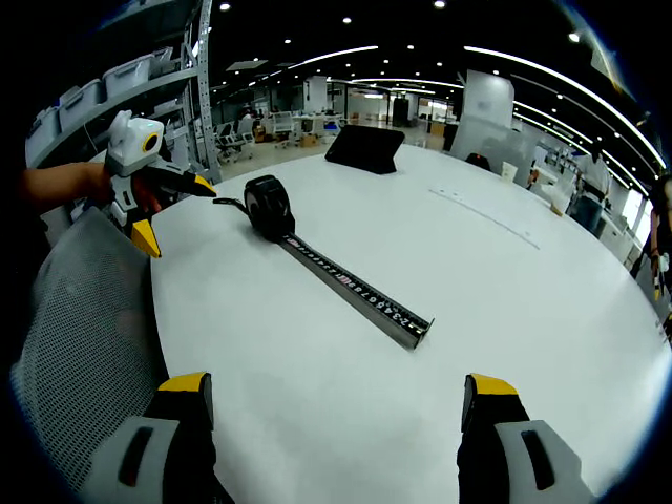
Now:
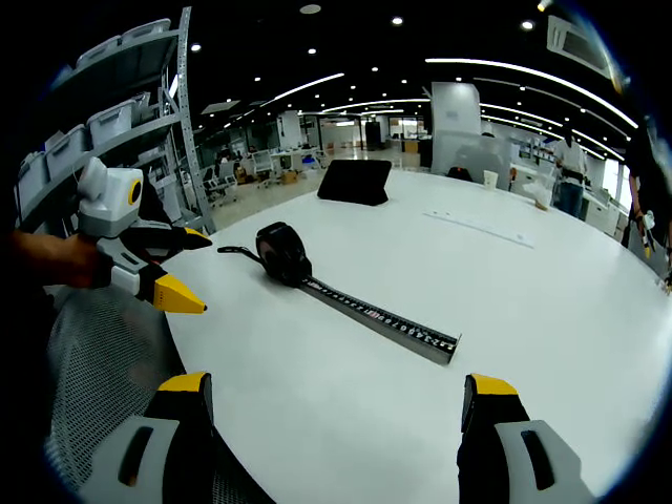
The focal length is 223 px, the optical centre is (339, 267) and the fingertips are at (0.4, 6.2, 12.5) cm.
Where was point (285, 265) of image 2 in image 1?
[266, 218]
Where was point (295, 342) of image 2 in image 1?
[260, 297]
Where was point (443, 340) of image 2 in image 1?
[413, 321]
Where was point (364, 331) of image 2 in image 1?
[334, 297]
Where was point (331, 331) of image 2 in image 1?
[298, 291]
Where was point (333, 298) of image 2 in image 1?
[308, 258]
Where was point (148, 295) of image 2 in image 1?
[129, 234]
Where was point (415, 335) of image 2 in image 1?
[383, 310]
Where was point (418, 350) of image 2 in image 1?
[384, 327]
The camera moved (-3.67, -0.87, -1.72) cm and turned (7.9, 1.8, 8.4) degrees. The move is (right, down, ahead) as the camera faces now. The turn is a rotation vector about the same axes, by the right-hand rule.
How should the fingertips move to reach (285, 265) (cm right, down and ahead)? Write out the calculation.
Same point in image 1: (266, 218)
Lens distortion: small
Corrected for the turn = (266, 218) rotated by (-7.9, -1.8, -8.4) degrees = (255, 261)
Disparity in x = 255 - 285 = -30 px
Pixels from centre = 255 - 339 = -84 px
Depth = (focal length * move right - pixels from centre * move ahead) / disparity = (223 * (-3.67) - (-84) * (-1.72)) / (-30) = (-818.41 - 144.48) / (-30) = -962.89 / (-30) = 32.1 cm
Right of the camera = (x - centre x) * depth / focal length = (285 - 339) * 32.1 / 223 = -7.8 cm
Down from the camera = (y - centre y) * depth / focal length = (265 - 267) * 32.1 / 223 = -0.3 cm
From the fingertips = (right, down, depth) - fingertips = (-7.8, -0.3, 32.1) - (0.4, 6.2, 12.5) = (-8.2, -6.5, 19.6) cm
Between the fingers? no
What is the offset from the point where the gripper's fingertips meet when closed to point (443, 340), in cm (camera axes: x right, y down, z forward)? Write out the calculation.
Same point in image 1: (413, 321)
Lens distortion: too large to triangulate
Depth ~ 20.4 cm
Right of the camera ~ 10.8 cm
Down from the camera ~ 7.6 cm
From the fingertips = (right, down, depth) - fingertips = (10.8, 7.6, 20.4) - (0.4, 6.2, 12.5) = (10.4, 1.4, 7.9) cm
Between the fingers? no
